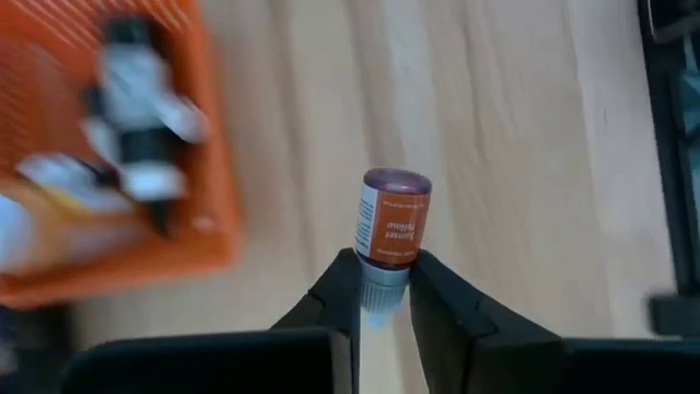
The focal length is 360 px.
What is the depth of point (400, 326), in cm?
22.0
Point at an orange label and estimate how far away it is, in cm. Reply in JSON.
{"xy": [392, 212], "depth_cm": 9.0}
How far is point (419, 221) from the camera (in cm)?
9.2
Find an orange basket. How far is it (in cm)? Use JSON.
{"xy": [49, 27], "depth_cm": 18.8}
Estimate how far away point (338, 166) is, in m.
0.219
